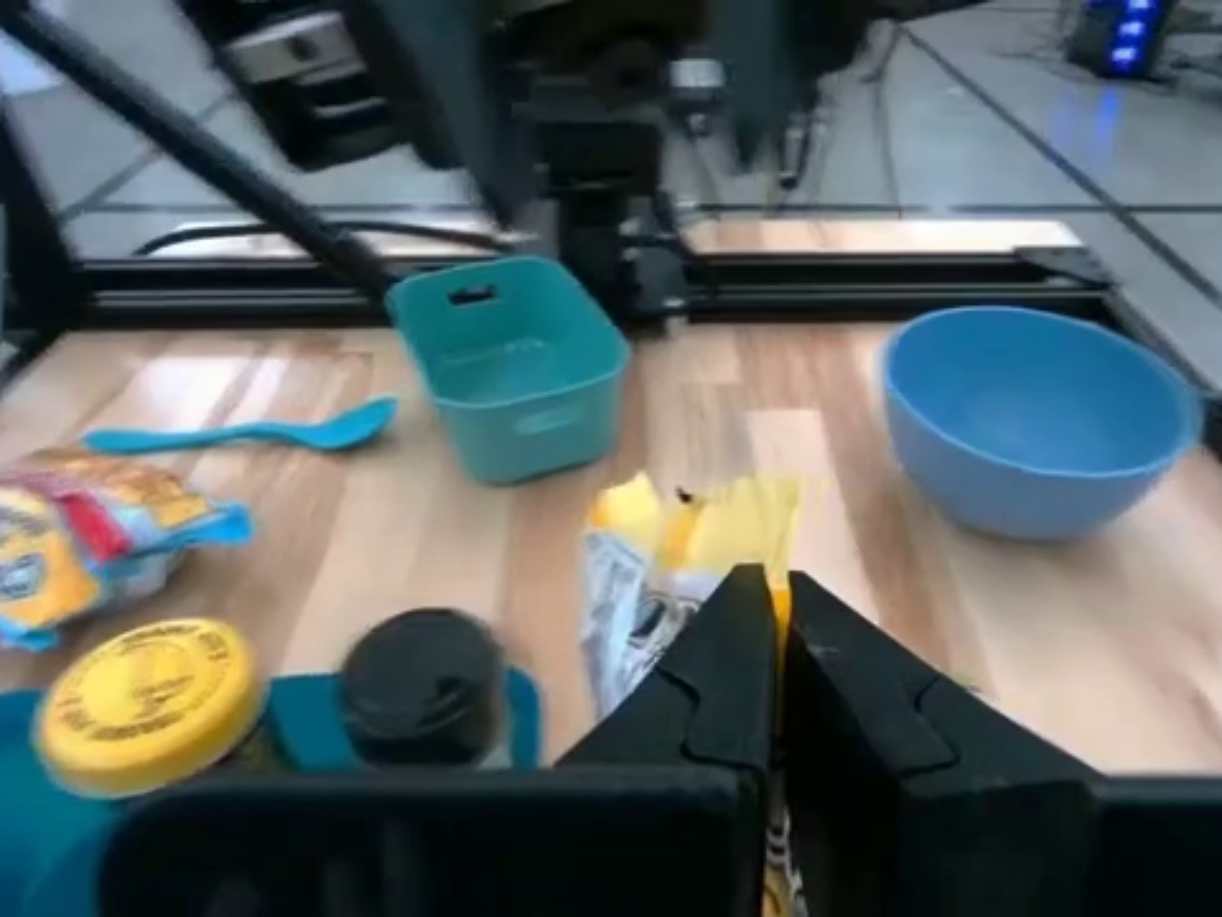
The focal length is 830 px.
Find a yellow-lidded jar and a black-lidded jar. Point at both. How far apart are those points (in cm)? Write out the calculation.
Yellow-lidded jar: pixel (154, 704), depth ≈ 21.0 cm
Black-lidded jar: pixel (421, 676), depth ≈ 22.3 cm
Offset in the image plane ≈ 6.4 cm
Depth offset = 22.3 - 21.0 = 1.3 cm
Distance = √(offset in the image plane² + depth offset²) = √(6.4² + 1.3²) = 6.5 cm
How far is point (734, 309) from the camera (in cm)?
58.6
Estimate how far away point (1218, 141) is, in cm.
365.1
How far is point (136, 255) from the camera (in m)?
0.60
